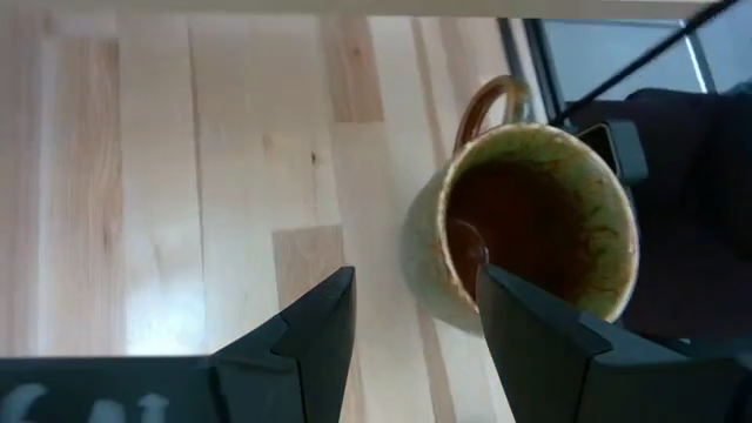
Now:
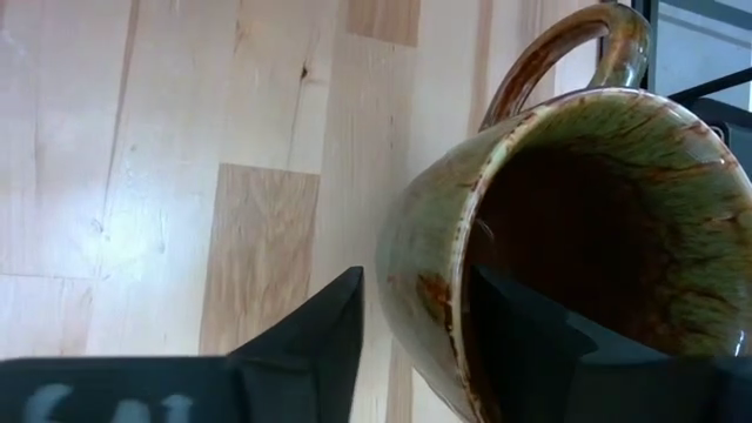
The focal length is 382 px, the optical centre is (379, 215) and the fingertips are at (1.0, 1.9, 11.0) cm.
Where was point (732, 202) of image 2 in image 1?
[595, 172]
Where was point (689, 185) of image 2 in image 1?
[572, 167]
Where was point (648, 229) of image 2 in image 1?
[563, 199]
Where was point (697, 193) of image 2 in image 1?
[577, 170]
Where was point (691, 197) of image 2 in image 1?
[576, 174]
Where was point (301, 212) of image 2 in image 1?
[333, 252]
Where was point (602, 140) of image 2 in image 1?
[517, 152]
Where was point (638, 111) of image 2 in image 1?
[526, 133]
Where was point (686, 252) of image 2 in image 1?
[585, 207]
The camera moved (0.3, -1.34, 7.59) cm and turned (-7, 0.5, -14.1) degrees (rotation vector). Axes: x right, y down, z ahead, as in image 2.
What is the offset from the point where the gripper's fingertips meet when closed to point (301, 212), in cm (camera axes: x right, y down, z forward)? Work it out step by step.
Same point in image 1: (333, 252)
Lens distortion: small
Without the rotation = (333, 252) rotated by (7, -0.5, 14.1) degrees = (328, 193)
Disparity in x = 328 - 301 = 27 px
Pixels from centre = 328 - 379 = -51 px
Depth = (focal length * move right - pixels from centre * move ahead) / disparity = (382 * 0.3 - (-51) * 7.59) / 27 = (114.6 - (-387.09)) / 27 = 501.69 / 27 = 18.6 cm
Right of the camera = (x - centre x) * depth / focal length = (301 - 379) * 18.6 / 382 = -3.8 cm
Down from the camera = (y - centre y) * depth / focal length = (212 - 215) * 18.6 / 382 = -0.1 cm
Offset = (right, down, depth) - fingertips = (-3.8, -0.1, 18.6) - (1.0, 1.9, 11.0) = (-4.8, -2.0, 7.6) cm
Between the fingers? no
